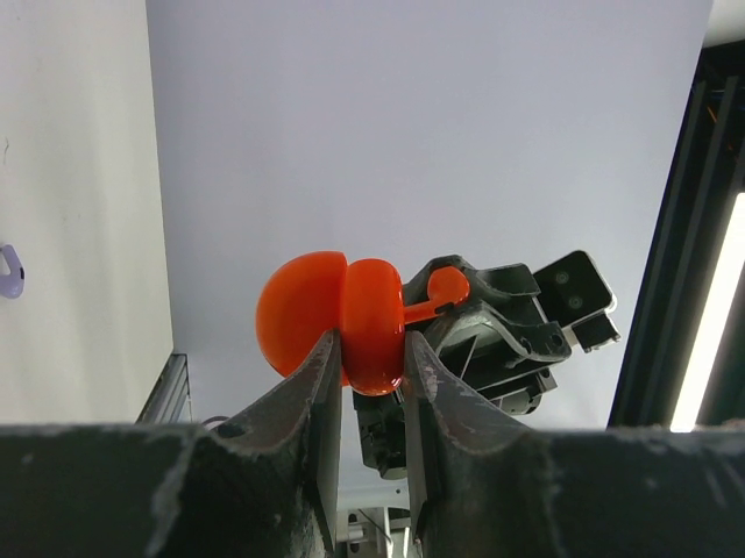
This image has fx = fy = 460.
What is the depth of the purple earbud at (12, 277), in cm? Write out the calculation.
Real size ≈ 3.2 cm
Endpoints: (12, 247), (12, 298)
Size in the image = 298 - 247 = 51 px
Distance = focal length * real size / size in the image = 460 * 3.2 / 51 = 28.9 cm
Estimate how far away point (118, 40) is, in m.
0.468
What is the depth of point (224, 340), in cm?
79.0
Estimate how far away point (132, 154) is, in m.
0.514
